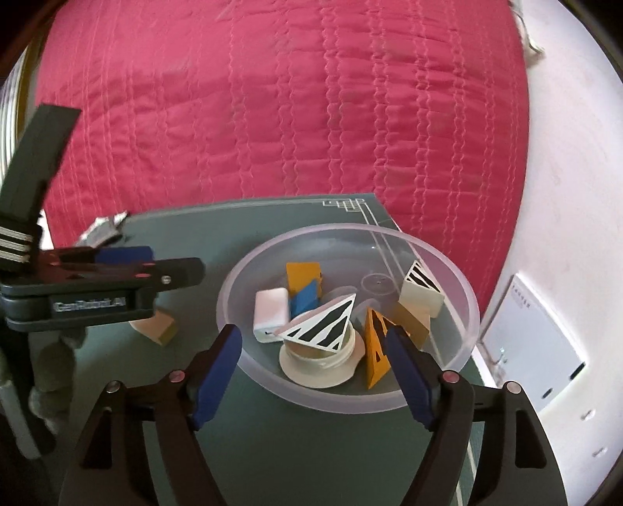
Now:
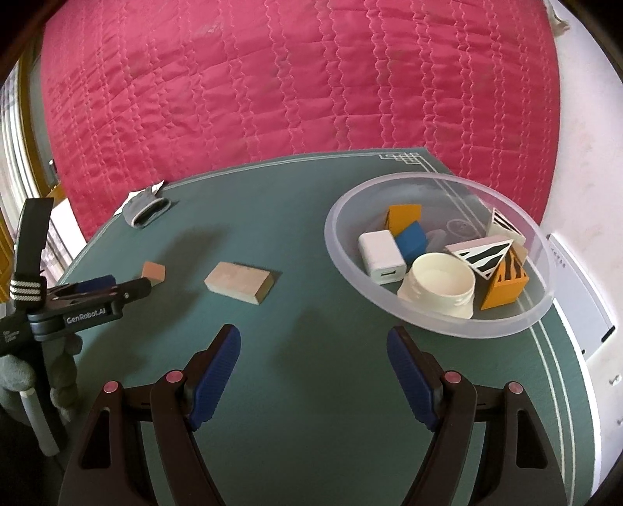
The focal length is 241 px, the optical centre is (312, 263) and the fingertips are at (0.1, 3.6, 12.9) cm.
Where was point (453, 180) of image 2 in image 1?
[379, 231]
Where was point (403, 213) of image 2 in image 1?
[299, 272]
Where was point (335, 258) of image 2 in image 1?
[219, 315]
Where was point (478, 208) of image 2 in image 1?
[405, 260]
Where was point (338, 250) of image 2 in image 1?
[223, 308]
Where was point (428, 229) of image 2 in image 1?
[335, 286]
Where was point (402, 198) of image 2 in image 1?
[316, 252]
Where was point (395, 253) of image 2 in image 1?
[279, 314]
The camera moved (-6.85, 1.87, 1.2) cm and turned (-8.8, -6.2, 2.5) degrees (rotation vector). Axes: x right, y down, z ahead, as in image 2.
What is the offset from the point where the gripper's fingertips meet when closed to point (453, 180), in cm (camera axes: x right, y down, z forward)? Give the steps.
Same point in image 1: (379, 231)
Lens distortion: too large to triangulate
Depth ~ 24.5 cm
Right of the camera ~ 17.3 cm
Down from the camera ~ -10.2 cm
Offset = (right, down, depth) - fingertips = (17.3, -10.2, 24.5) - (0.1, 3.6, 12.9) = (17.2, -13.8, 11.6) cm
Between the fingers? no
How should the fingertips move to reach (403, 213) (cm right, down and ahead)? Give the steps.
Same point in image 1: (299, 272)
Lens distortion: too large to triangulate
Depth ~ 20.2 cm
Right of the camera ~ 8.2 cm
Down from the camera ~ -4.5 cm
Offset = (right, down, depth) - fingertips = (8.2, -4.5, 20.2) - (0.1, 3.6, 12.9) = (8.1, -8.1, 7.3) cm
Between the fingers? no
